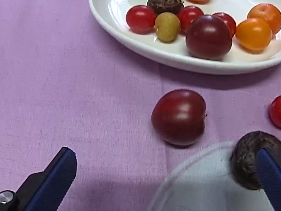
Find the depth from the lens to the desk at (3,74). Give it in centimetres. About 18.8 centimetres
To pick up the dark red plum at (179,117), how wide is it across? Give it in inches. About 1.4 inches
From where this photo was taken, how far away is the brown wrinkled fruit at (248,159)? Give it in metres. About 0.142 metres
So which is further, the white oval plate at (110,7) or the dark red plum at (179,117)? The white oval plate
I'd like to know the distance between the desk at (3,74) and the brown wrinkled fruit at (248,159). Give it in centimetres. About 23.5 centimetres
